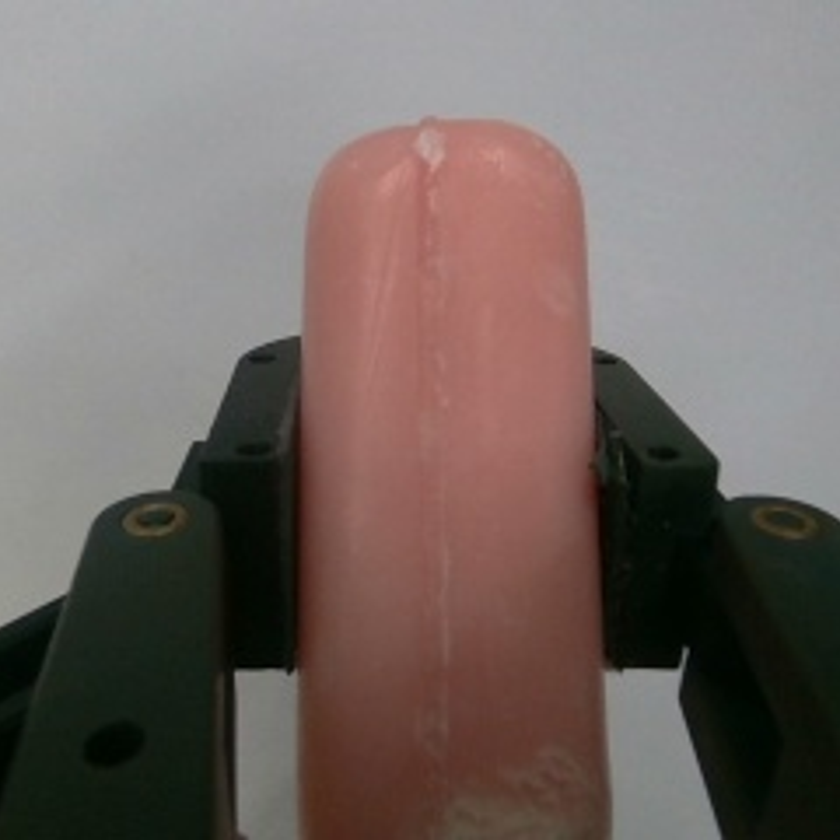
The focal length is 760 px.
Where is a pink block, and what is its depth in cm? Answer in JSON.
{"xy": [453, 649], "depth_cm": 7.6}
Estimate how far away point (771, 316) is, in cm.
19.1
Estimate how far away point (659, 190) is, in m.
0.200
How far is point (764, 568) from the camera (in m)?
0.067
